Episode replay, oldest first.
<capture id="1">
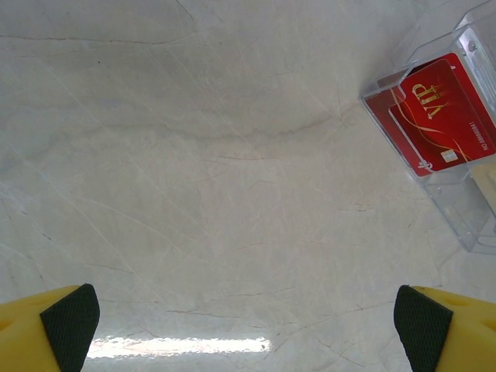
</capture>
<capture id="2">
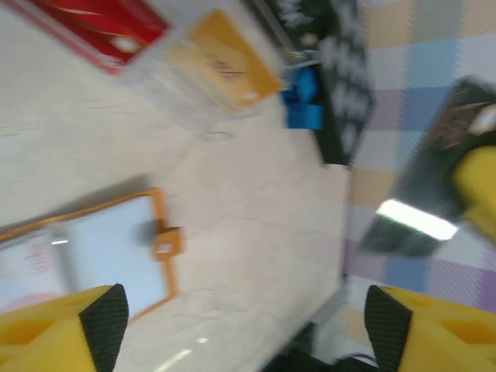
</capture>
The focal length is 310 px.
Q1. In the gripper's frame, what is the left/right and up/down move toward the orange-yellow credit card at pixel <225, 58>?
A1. left by 1 cm, up by 6 cm

